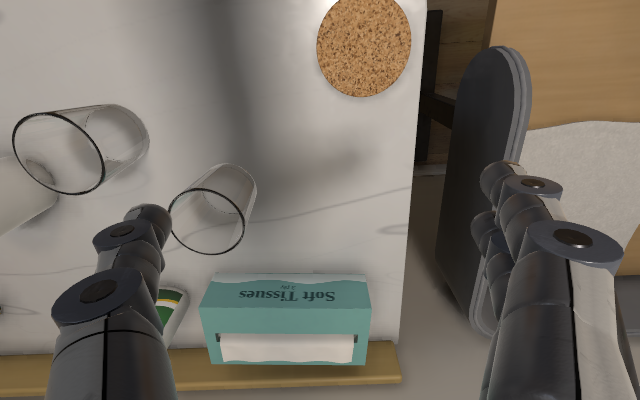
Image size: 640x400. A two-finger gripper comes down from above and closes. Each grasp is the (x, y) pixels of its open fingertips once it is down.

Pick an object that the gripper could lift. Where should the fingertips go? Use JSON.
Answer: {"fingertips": [[50, 104], [109, 185]]}

